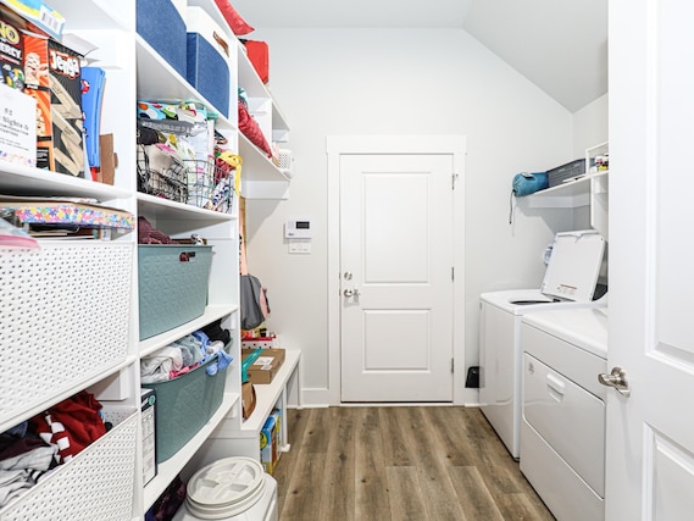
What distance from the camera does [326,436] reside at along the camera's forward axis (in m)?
2.36

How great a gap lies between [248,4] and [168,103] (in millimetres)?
1785

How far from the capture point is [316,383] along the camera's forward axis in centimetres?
282

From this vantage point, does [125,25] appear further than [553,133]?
No

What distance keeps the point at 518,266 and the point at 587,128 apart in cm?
111

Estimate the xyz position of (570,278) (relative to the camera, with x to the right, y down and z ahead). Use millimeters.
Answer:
(1482, 122, 2286)

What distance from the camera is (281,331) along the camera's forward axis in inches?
111

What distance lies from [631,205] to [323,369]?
7.83 feet

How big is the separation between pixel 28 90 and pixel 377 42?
8.61 ft

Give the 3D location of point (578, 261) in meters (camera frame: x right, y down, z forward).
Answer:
(1.53, 0.01, 2.27)

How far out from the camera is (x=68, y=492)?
2.12 feet

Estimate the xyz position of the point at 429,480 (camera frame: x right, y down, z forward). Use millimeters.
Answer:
(449, 1182, 1885)

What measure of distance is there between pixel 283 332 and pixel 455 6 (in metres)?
2.70

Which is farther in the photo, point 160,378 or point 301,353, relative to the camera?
point 301,353

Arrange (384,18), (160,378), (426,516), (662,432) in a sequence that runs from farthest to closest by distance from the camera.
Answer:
(384,18), (426,516), (160,378), (662,432)

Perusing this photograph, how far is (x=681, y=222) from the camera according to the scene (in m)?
0.70

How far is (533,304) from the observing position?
2059 millimetres

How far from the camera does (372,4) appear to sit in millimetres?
2441

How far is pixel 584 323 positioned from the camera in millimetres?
1600

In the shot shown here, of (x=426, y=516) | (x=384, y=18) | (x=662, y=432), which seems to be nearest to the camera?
(x=662, y=432)

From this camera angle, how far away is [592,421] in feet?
4.25

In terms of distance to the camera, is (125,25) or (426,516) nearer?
(125,25)

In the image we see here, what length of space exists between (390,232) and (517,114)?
1.36 m
